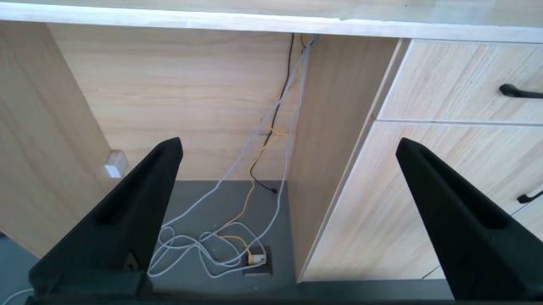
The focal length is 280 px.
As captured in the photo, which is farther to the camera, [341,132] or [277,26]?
[341,132]

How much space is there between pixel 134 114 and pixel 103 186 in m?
0.319

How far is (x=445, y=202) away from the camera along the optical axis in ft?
0.319

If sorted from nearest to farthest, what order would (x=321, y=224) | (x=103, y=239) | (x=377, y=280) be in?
(x=103, y=239) → (x=321, y=224) → (x=377, y=280)

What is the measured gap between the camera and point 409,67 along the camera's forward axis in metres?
0.346

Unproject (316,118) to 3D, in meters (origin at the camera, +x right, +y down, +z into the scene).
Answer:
(0.126, -0.116, 0.817)

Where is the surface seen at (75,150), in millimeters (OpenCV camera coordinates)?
(-664, -29, 967)

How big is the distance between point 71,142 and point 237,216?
678mm

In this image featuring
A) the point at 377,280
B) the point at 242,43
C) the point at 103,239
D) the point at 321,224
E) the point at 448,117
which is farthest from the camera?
the point at 377,280

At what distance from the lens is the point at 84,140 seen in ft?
3.327

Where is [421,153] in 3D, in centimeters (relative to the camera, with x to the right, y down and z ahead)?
(6.2, -0.2, 11.8)

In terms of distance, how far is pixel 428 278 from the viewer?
1008 millimetres

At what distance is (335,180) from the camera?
24.65 inches

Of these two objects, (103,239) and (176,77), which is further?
(176,77)

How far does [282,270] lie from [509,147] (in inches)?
34.78

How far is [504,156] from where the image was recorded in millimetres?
486

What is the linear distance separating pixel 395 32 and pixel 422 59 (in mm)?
60

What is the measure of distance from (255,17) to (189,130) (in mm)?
916

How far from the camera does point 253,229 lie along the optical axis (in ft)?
4.065

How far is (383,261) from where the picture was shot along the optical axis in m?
0.870

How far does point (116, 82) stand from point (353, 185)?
0.867 m

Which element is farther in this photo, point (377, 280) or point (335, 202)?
point (377, 280)

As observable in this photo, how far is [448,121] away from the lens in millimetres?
417
